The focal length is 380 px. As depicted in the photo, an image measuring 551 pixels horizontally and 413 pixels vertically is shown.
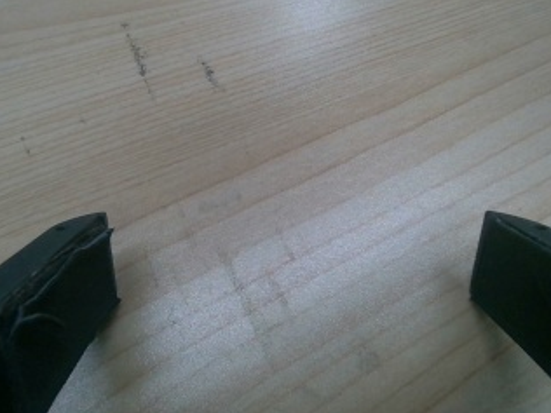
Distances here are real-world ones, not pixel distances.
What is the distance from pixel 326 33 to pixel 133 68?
7.3 cm

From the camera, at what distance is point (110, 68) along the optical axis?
13.1 centimetres

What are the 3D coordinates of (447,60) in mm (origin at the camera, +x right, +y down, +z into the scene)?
(62, -53, 139)

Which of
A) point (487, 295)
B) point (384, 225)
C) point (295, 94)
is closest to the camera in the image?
point (487, 295)

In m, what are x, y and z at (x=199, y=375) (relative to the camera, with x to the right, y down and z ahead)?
(-0.018, 0.040, 0.089)

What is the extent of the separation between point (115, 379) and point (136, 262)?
2.9 cm

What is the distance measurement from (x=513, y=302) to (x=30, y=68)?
0.526 ft

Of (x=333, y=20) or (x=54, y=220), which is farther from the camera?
(x=333, y=20)

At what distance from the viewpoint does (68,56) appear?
133mm

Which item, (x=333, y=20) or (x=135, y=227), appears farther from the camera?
(x=333, y=20)

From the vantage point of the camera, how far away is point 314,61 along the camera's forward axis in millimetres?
137

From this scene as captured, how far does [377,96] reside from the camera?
130 millimetres

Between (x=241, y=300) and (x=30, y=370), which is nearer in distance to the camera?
(x=30, y=370)

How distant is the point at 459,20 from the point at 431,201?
0.273 feet

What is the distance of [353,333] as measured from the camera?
9.6 cm

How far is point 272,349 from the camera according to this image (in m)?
0.093

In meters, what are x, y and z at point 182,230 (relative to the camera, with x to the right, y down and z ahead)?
(-0.026, 0.007, 0.105)

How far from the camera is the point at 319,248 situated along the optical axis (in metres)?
0.105

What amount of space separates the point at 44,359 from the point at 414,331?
0.268ft

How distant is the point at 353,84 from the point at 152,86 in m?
0.069

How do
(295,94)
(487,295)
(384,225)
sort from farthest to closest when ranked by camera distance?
(295,94)
(384,225)
(487,295)

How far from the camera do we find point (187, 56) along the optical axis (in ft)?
0.444

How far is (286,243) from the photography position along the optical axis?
0.346 feet
